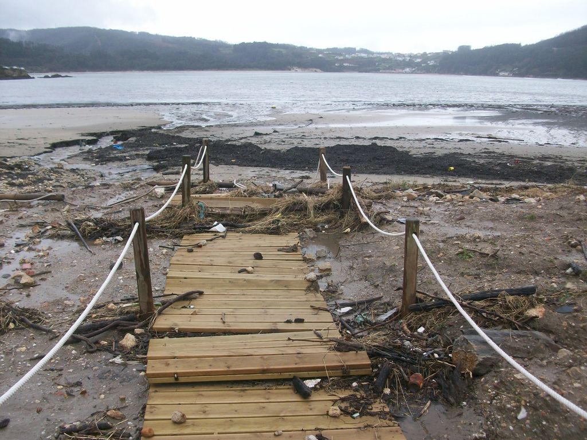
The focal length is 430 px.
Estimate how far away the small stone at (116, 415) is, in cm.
313.3
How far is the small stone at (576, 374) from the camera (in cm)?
314.6
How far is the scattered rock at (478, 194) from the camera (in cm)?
921.1
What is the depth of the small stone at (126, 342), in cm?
405.1
